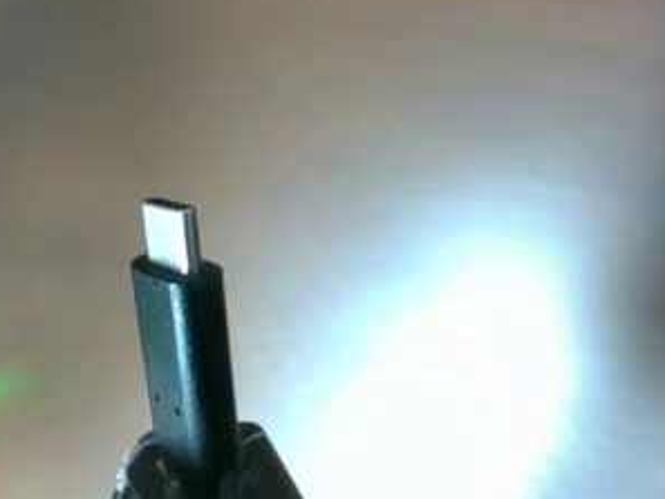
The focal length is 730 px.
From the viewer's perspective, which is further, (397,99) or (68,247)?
(68,247)

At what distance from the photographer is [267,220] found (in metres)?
0.165

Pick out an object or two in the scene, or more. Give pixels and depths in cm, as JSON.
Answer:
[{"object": "thin black charger", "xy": [182, 330], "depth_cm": 8.3}]

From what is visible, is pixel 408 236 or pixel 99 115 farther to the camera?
pixel 99 115

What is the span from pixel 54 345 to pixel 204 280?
0.524 ft

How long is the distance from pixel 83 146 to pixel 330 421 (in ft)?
0.344

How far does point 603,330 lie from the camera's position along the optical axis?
0.128m

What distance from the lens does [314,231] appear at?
0.158 metres

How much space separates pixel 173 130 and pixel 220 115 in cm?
1.7

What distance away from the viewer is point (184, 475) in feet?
0.279

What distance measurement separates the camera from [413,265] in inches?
5.75

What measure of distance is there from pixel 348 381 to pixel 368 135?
0.052 metres

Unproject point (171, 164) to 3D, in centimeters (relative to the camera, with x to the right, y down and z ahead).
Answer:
(-4.1, -2.2, 18.1)

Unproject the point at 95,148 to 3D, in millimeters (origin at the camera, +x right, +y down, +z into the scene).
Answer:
(-67, -29, 198)

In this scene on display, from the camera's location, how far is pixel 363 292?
0.153 m

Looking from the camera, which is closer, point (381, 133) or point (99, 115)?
point (381, 133)

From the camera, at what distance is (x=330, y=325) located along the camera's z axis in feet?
0.522

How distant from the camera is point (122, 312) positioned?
20.0 cm
